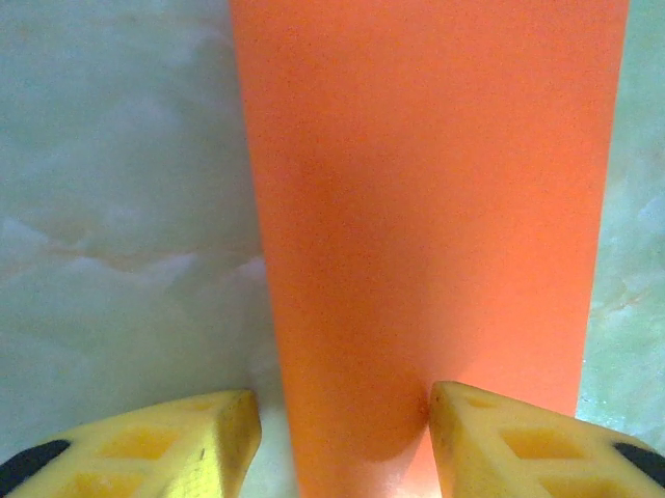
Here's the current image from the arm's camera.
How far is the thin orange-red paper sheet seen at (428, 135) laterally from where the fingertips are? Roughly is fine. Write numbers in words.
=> Right nineteen millimetres.
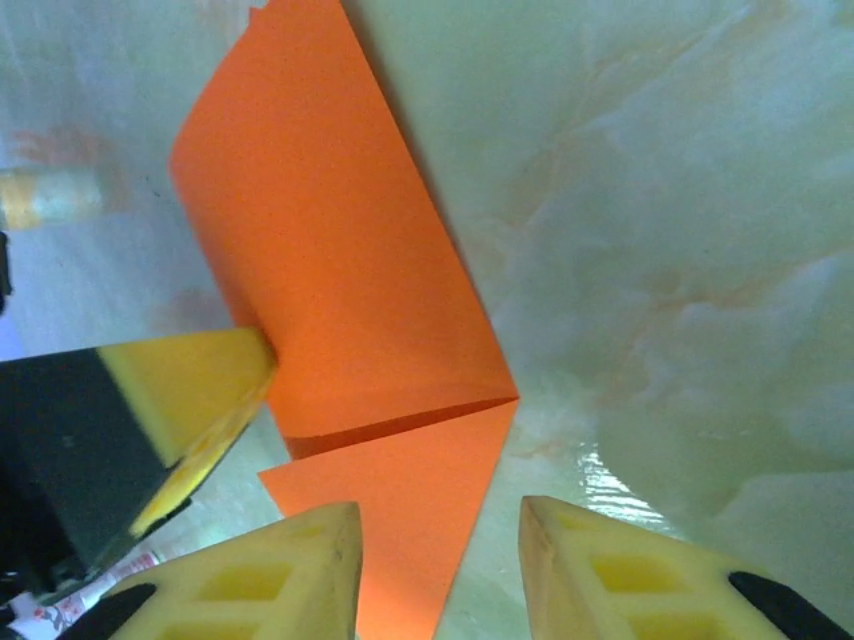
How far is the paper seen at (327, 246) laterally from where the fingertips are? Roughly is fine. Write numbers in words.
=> Left twenty-seven millimetres.
